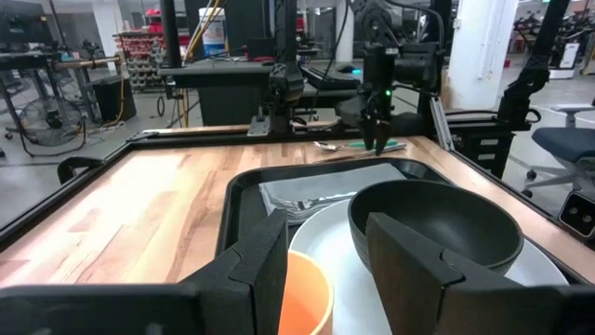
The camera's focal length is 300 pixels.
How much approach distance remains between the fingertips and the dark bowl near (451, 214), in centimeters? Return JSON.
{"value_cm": 20}
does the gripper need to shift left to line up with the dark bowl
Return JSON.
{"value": false}
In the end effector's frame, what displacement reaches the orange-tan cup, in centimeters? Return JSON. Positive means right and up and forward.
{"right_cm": 0, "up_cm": -11, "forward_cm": 8}
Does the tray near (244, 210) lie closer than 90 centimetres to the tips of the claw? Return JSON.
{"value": true}
